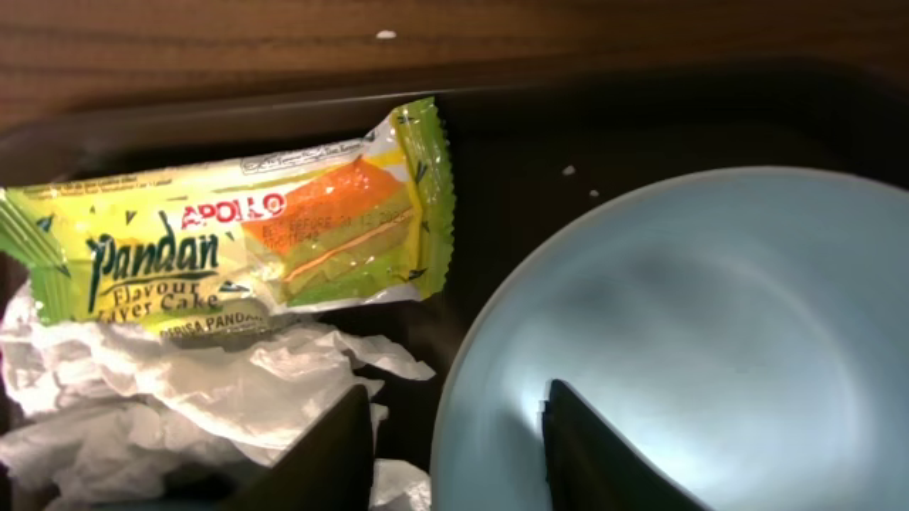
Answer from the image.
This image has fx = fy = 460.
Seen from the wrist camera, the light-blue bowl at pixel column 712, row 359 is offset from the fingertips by 6.9 centimeters to the right.
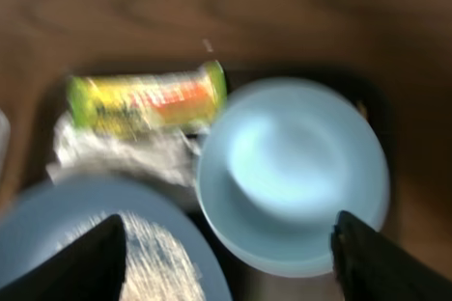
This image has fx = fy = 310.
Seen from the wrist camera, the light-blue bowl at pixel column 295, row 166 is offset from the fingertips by 5.4 centimeters to the right.
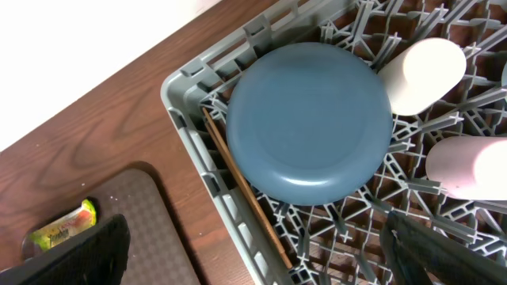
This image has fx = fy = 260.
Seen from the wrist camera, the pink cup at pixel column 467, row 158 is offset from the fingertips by 21.2 centimeters to the right.
